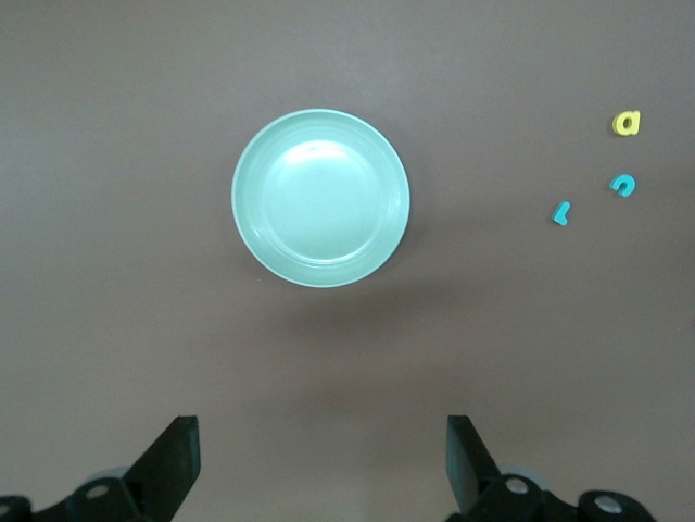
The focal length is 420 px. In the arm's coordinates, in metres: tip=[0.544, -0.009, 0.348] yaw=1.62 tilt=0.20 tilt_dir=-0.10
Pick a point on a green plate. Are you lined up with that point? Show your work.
Green plate: at (320, 198)
Going straight down, the gripper lands at: (350, 236)
Gap right in the image ≈ -0.033 m
Gap up in the image ≈ 0.045 m
Image right, in the arm's axes = (cos(yaw), sin(yaw)) = (cos(1.62), sin(1.62)) = (-0.049, 0.999)
Image up, in the arm's axes = (-sin(yaw), cos(yaw)) = (-0.999, -0.049)
Move = gap right × image right + gap up × image up = -0.033 × (-0.049, 0.999) + 0.045 × (-0.999, -0.049) = (-0.043, -0.035) m
New position = tip + move = (0.544, -0.009) + (-0.043, -0.035) = (0.501, -0.044) m
Length of the move = √((-0.043)² + (-0.035)²) = 0.055 m
Lined up (within 0.02 m)? 0.055 ≥ 0.02, so no
